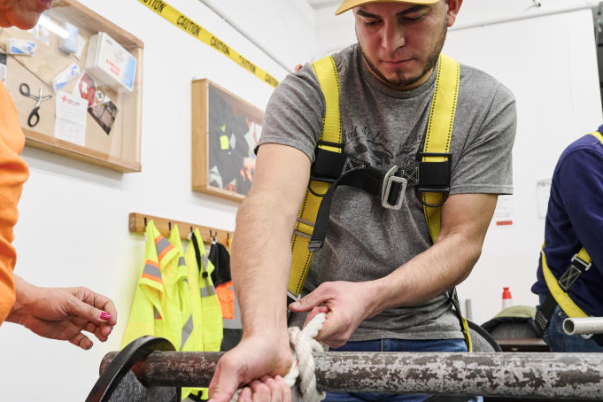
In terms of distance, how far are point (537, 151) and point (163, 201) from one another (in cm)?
317

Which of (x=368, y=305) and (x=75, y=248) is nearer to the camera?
(x=368, y=305)

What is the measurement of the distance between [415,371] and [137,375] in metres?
0.47

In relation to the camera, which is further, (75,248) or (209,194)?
(209,194)

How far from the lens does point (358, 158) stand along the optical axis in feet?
4.66

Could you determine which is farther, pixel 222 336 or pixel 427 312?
pixel 222 336

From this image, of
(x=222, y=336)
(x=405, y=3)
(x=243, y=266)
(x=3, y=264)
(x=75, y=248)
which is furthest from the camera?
(x=222, y=336)

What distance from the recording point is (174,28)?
377 centimetres

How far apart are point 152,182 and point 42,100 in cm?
89

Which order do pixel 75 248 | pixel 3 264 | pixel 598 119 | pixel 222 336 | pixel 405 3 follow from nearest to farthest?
pixel 3 264 < pixel 405 3 < pixel 75 248 < pixel 222 336 < pixel 598 119

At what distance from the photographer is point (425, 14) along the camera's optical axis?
1375 mm

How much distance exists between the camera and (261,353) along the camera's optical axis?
2.91ft

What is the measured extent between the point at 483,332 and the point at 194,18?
2911 mm

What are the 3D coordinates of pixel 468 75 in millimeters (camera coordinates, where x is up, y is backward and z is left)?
(295, -1501, -393)

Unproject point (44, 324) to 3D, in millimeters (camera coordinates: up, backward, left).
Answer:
(-244, -1287, 509)

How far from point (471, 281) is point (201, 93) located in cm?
272

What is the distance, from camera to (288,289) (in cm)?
138

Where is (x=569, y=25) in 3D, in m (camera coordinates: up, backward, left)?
(1.45, -5.23, -2.21)

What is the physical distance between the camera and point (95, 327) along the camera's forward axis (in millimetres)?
1306

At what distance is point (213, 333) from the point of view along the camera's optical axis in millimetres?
3434

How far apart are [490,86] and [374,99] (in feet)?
0.91

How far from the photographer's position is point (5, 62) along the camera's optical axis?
2.49 metres

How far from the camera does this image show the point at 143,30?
3.48 m
